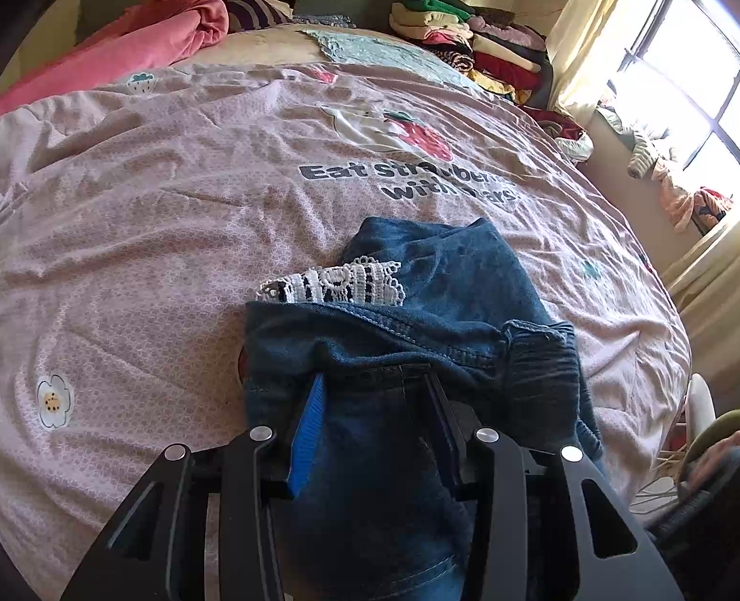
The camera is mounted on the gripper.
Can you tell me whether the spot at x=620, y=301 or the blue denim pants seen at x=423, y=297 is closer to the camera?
The blue denim pants seen at x=423, y=297.
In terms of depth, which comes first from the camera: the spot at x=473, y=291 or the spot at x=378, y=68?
The spot at x=473, y=291.
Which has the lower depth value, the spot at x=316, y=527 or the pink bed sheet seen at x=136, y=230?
The spot at x=316, y=527.
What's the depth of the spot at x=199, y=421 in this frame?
About 4 inches.
